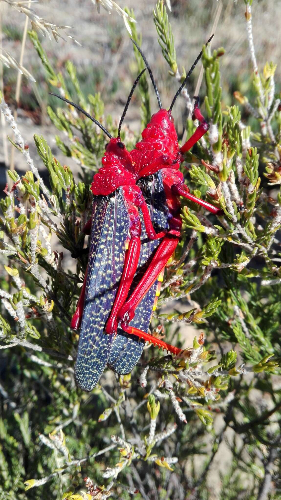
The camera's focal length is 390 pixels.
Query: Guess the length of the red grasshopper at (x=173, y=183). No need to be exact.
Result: I make the red grasshopper at (x=173, y=183) about 9cm.
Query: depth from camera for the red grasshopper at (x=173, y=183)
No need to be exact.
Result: It's about 11cm away.
